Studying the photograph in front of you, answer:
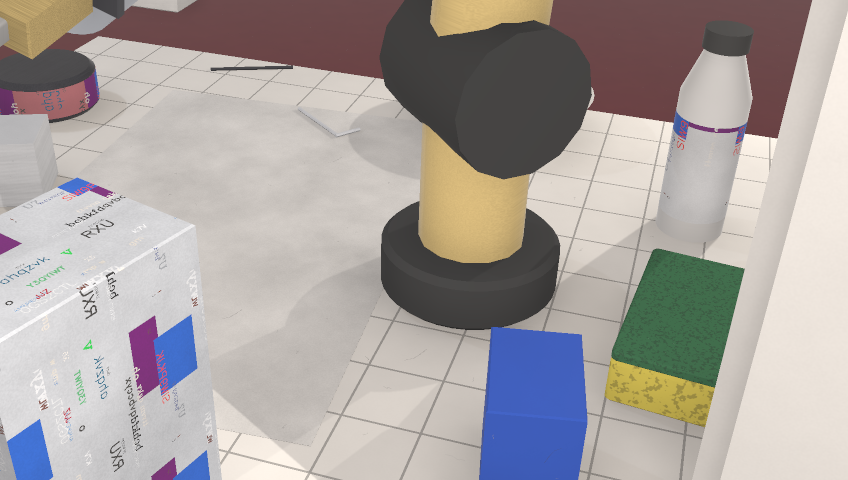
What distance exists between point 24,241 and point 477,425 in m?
0.260

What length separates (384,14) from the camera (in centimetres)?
308.8

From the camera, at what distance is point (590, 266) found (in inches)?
25.55

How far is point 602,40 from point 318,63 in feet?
2.865

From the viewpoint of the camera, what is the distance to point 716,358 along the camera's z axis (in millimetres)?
515

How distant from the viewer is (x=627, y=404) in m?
0.530

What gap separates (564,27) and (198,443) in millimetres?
2795

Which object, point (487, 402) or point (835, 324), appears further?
point (487, 402)

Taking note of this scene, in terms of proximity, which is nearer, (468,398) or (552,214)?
(468,398)

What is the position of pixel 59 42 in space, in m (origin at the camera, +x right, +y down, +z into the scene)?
(-1.041, -0.564, 2.790)

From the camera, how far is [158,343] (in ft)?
1.182

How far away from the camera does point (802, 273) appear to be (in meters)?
0.245

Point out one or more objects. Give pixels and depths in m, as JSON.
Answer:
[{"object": "bottle", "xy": [707, 136], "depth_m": 0.637}]

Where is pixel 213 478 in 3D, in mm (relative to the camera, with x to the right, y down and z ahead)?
(-90, 102, 420)

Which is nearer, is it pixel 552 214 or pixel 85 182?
pixel 85 182

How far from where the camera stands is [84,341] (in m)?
0.327

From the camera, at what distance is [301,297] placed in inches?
23.91

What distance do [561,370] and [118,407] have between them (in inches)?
7.89
